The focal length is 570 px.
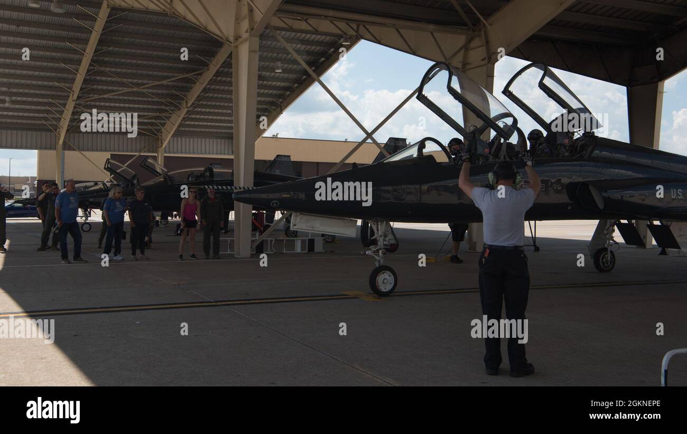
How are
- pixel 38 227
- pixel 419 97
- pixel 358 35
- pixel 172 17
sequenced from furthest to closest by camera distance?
pixel 38 227 > pixel 172 17 > pixel 358 35 > pixel 419 97

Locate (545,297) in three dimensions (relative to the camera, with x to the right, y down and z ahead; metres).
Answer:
(2.91, 1.15, 8.16)

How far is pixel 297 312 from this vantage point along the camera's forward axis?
6.70 meters

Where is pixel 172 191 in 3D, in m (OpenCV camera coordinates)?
(-5.75, -0.87, 19.05)

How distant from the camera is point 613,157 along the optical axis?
8898 mm

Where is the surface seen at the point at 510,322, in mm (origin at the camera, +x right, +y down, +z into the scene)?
(1278, 807, 4340)

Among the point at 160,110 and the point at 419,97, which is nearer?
the point at 419,97

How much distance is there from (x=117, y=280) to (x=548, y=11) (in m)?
11.1

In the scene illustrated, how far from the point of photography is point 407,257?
549 inches

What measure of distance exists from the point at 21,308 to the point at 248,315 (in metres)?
2.70

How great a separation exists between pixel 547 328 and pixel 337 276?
15.5 ft

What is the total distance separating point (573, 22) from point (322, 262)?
1063 cm

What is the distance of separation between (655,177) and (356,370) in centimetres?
704

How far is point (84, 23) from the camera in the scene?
66.9ft

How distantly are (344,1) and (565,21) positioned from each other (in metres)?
6.58

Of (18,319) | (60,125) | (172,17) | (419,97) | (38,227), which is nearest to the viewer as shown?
(18,319)

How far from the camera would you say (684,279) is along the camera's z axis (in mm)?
10359

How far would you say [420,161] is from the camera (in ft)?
25.9

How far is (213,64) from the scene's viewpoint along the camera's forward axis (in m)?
24.8

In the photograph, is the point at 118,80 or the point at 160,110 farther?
the point at 160,110

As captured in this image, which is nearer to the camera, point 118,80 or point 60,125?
point 118,80

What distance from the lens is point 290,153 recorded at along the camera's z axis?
2112 inches

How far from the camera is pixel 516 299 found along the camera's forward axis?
4379mm
